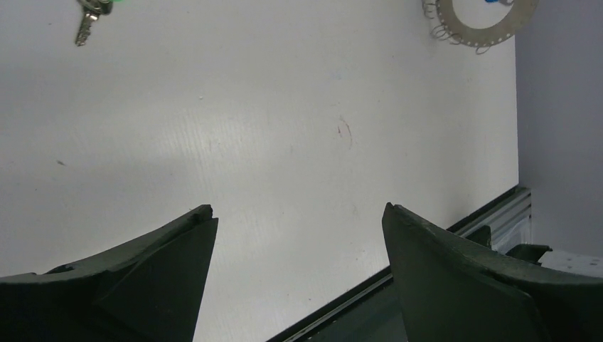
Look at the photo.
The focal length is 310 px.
> Let me know the depth of the spot at (70, 248).
Options: 13.2cm | 38.8cm | 27.1cm | 18.9cm
27.1cm
> From where this photo was taken, how far away is the loose key at (85, 22)?
Options: 44.7cm | 132.6cm | 26.0cm | 77.0cm
26.0cm
> How far is the spot at (207, 149) from where the picture was taken?
Options: 32.7cm | 69.2cm | 7.3cm | 15.4cm
32.7cm
> Would the spot at (92, 132) be farther from the viewpoint than the spot at (372, 328)?
Options: No | Yes
No
> Please report the distance between the lens and the spot at (25, 55).
Options: 24.2cm | 14.1cm
24.2cm
> Looking at this photo, is the spot at (392, 91) or the spot at (542, 175) farther from where the picture was taken?
Options: the spot at (392, 91) | the spot at (542, 175)
the spot at (542, 175)
> Say how far the loose key at (85, 22) is from the spot at (372, 328).
Options: 21.2cm | 53.6cm | 85.4cm | 33.7cm
53.6cm
> Estimate, in the real 3D scene, the distance from the spot at (542, 175) to the spot at (70, 248).
Options: 92.0cm | 62.0cm
92.0cm
